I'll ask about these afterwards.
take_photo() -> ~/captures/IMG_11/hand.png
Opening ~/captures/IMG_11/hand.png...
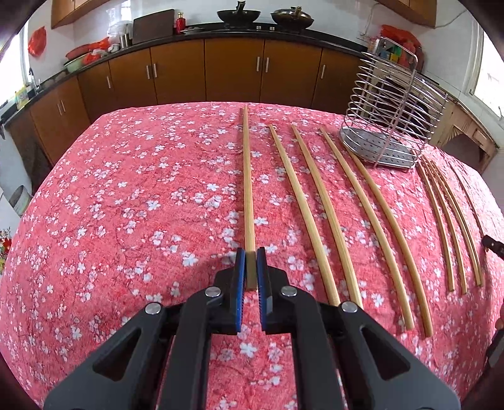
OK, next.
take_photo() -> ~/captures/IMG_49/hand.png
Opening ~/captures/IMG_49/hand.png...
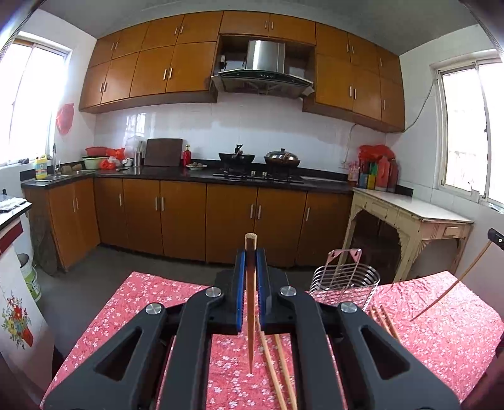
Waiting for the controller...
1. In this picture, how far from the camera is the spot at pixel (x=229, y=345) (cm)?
28.4
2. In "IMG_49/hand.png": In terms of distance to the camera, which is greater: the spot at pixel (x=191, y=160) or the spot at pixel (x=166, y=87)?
spot at pixel (x=191, y=160)
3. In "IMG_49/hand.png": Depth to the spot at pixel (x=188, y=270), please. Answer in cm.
144.4
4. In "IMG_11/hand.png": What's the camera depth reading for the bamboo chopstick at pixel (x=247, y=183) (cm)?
16.9
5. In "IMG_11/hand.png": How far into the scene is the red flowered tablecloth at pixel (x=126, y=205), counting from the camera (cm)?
14.9
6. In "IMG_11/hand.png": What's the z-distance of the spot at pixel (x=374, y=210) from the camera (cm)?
15.6
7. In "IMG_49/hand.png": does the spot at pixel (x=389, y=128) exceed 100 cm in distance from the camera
yes
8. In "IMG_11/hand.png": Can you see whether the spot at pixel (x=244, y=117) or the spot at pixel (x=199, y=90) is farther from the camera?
spot at pixel (x=199, y=90)
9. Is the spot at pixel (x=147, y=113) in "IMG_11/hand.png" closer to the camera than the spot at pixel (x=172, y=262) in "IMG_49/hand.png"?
yes
